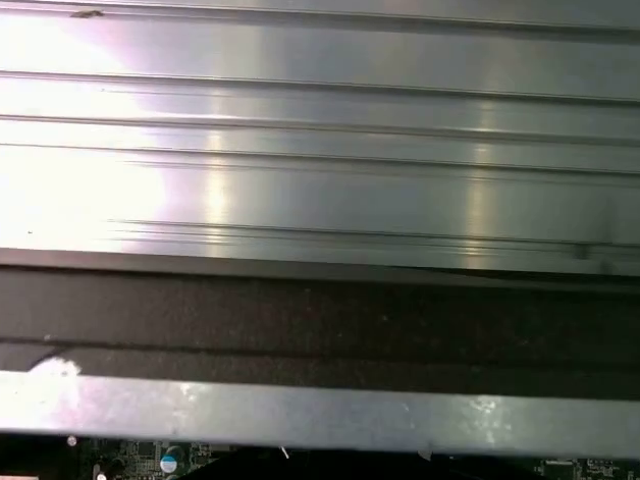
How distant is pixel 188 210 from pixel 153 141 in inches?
1.71

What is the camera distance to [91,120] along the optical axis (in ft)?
0.742

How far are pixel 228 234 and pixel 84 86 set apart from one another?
0.118m

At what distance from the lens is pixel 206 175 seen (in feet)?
0.745

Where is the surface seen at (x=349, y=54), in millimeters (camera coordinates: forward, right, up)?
(226, 16, 103)

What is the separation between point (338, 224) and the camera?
22.7cm

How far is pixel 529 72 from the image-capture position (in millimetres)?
226

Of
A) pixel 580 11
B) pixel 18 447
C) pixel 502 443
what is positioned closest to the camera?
pixel 502 443

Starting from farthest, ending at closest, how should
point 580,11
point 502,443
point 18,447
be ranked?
1. point 580,11
2. point 18,447
3. point 502,443

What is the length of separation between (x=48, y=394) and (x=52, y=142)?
0.230m

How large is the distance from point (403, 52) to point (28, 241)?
0.236m

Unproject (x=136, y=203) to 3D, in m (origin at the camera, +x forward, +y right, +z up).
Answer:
(0.227, -0.104, 0.021)

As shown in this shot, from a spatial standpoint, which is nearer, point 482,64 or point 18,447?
point 18,447

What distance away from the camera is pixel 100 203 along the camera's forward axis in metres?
0.226

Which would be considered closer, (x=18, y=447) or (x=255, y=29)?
(x=18, y=447)

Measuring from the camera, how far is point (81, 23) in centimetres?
22.6

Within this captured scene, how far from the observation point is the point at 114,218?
0.738 ft

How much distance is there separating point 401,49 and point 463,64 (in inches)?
1.41

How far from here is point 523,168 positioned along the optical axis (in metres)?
0.228

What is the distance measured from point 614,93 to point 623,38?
0.100ft

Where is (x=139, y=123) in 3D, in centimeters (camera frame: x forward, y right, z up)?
(22.6, -10.2, 6.5)

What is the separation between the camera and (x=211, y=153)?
22.7cm

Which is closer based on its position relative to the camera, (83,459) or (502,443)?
(502,443)
